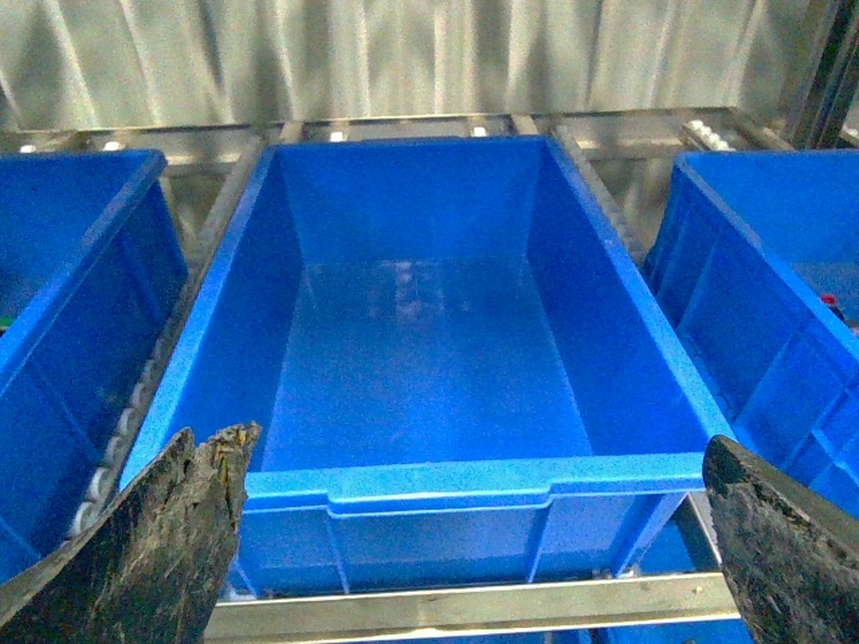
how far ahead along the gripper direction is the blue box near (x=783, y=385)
27.9 cm

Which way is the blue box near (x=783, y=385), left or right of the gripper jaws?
right

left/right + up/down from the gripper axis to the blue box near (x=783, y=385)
28.1 cm right; 18.9 cm down

